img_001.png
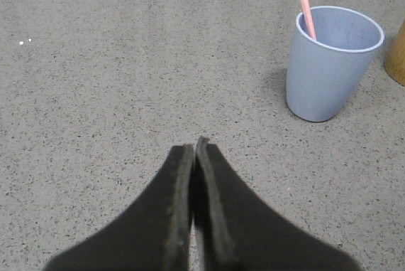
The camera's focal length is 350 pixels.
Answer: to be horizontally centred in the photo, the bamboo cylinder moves left.
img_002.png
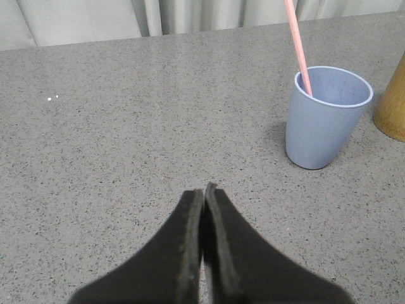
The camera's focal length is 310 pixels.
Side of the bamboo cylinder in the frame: right.
